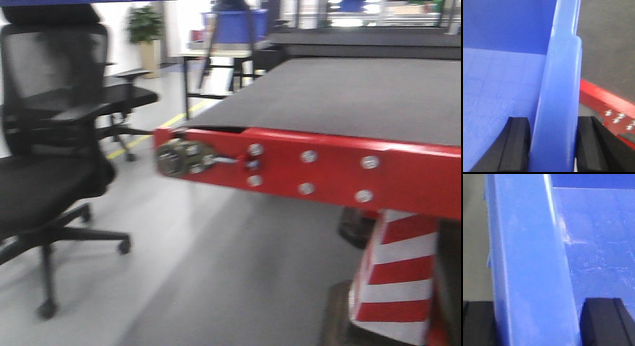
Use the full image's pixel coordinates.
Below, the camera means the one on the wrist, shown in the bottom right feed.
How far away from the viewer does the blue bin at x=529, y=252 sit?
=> Roughly 11.0 cm
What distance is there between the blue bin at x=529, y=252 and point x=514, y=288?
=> Roughly 1.4 cm
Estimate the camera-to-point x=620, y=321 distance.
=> Roughly 9.4 cm
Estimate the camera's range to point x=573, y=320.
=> Roughly 10.1 cm
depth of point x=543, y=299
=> Roughly 10.3 cm
